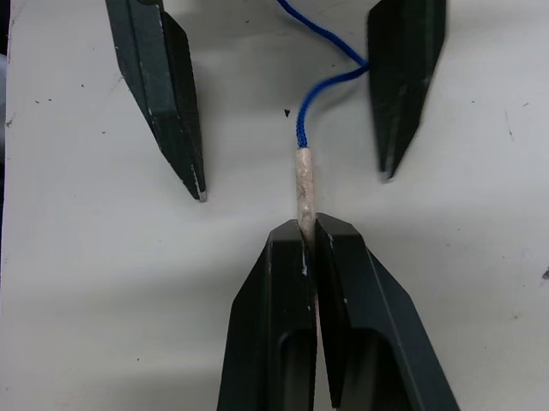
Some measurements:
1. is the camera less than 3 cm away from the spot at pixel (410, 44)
No.
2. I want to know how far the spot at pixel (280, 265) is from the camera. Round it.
7 cm.
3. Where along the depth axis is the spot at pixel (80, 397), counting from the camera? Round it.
9 cm.
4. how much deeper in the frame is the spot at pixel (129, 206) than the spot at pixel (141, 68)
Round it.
2 cm.
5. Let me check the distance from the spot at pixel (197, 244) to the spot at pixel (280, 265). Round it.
4 cm.
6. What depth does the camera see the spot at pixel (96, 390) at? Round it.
9 cm.
